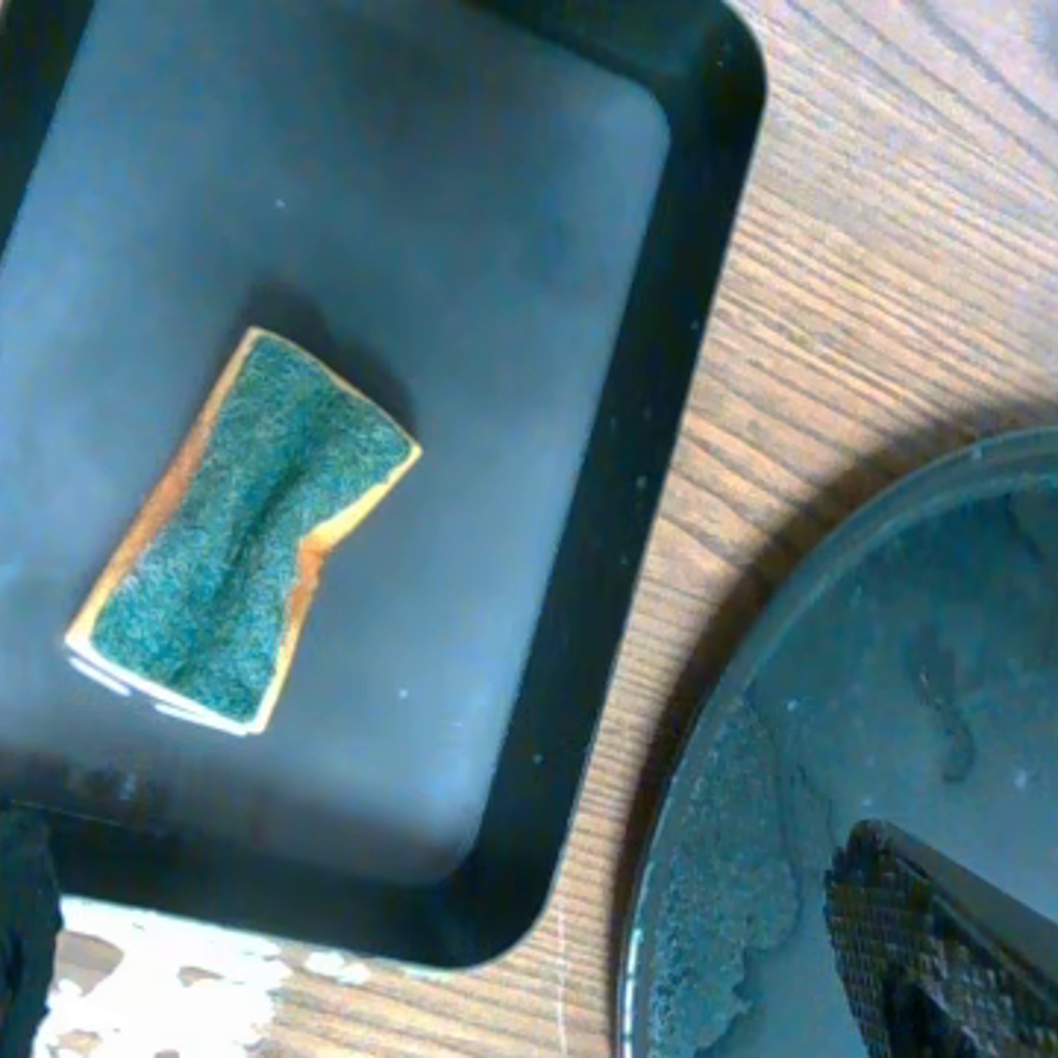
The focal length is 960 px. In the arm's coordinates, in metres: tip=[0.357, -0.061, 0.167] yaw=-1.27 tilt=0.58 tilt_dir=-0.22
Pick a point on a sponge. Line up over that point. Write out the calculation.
Sponge: pixel (298, 454)
Where the gripper would land: (257, 689)
Error right in the image: about 0.009 m
Error up in the image: about 0.058 m
Image right, in the arm's axes = (cos(yaw), sin(yaw)) = (cos(-1.27), sin(-1.27)) = (0.296, -0.955)
Image up, in the arm's axes = (-sin(yaw), cos(yaw)) = (0.955, 0.296)
Move = error right * image right + error up * image up = 0.009 * (0.296, -0.955) + 0.058 * (0.955, 0.296) = (0.058, 0.009) m
Target = tip + move = (0.357, -0.061) + (0.058, 0.009) = (0.415, -0.052) m
Distance to move = sqrt(0.058^2 + 0.009^2) = 0.059 m
Lined up to begin with (within 0.02 m)? 0.059 >= 0.02, so no
